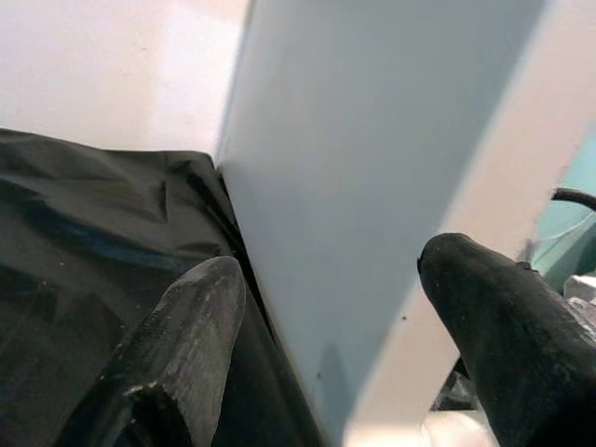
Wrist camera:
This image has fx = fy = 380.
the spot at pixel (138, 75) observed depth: 514 mm
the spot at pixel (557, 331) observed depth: 60 mm
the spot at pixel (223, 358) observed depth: 81 mm
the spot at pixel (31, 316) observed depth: 213 mm
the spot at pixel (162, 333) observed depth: 65 mm
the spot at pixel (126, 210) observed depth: 368 mm
